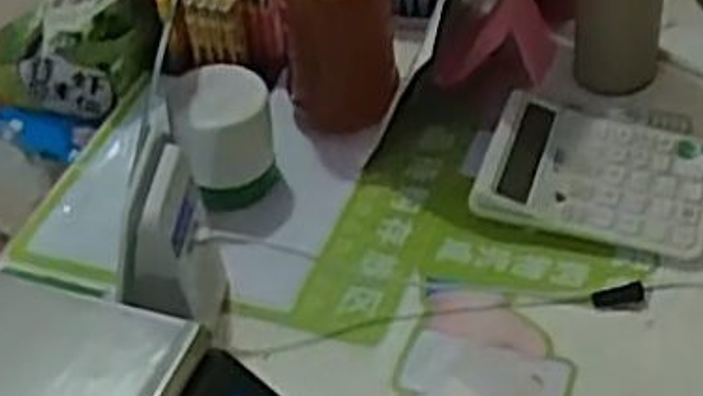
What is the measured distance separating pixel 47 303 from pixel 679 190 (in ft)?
1.497

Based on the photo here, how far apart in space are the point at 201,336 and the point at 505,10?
39.3 cm

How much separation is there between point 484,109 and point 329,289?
0.806ft

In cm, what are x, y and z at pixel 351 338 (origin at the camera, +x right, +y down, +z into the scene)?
(0.0, 9.3, 77.6)

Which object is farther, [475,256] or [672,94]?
[672,94]

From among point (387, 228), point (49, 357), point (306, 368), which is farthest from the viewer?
point (387, 228)

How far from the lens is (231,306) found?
2.635 ft

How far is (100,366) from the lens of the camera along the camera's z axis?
0.641m

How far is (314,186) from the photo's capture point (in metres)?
0.852

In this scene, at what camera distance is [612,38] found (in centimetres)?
123.0

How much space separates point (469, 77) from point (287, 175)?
7.07 inches

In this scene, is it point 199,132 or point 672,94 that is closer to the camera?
point 199,132

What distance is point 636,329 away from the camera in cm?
77.2

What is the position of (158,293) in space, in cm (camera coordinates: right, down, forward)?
(-11.8, 5.9, 71.7)

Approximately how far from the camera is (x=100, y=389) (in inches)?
25.23

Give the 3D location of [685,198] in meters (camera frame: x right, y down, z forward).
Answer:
(0.239, 0.000, 0.841)

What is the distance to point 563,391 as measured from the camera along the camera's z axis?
72.9 centimetres

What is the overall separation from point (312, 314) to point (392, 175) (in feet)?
0.478

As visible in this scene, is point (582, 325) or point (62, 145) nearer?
point (582, 325)

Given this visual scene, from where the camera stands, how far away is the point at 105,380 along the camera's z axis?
0.640 m

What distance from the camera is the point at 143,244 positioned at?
0.699 meters

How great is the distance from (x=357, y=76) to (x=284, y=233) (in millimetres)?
143

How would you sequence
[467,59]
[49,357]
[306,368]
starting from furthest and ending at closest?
[467,59] > [306,368] > [49,357]
